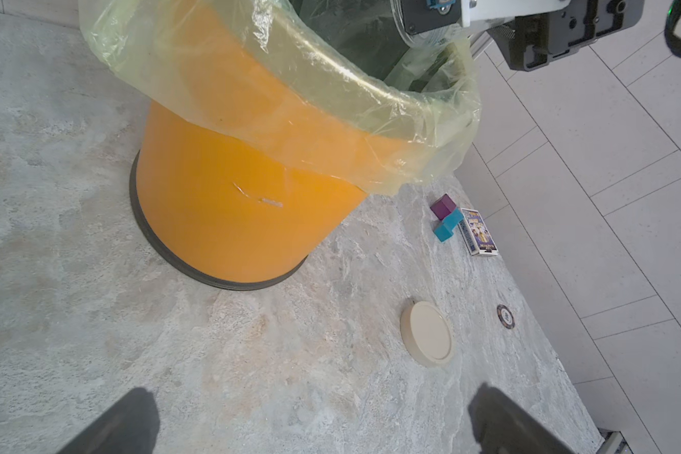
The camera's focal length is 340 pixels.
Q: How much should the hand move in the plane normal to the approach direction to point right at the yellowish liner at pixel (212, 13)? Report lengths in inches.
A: Left: 2.1 in, then up: 3.5 in.
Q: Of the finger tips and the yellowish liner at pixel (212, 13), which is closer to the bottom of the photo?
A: The finger tips.
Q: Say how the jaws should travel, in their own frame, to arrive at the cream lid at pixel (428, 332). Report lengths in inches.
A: Right: 5.8 in, then down: 10.4 in, then forward: 10.7 in.
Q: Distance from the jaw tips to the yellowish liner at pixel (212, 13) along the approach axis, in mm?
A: Roughly 134 mm.
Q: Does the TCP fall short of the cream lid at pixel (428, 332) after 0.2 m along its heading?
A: Yep.
